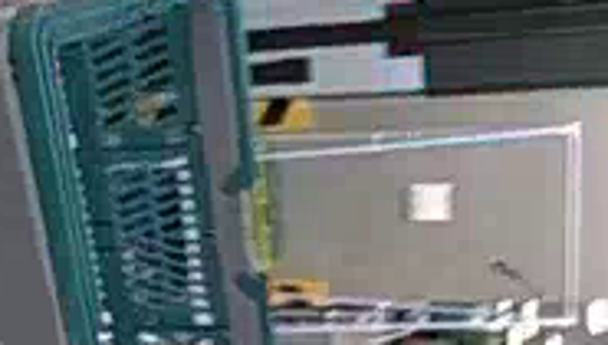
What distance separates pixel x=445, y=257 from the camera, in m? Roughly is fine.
2.38 m
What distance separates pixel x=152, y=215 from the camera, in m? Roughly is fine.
0.61 m
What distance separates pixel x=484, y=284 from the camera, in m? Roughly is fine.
2.38 m
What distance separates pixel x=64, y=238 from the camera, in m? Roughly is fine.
0.29 m
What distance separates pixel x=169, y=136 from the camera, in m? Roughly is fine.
0.58 m
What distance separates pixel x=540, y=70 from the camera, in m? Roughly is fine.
1.52 m
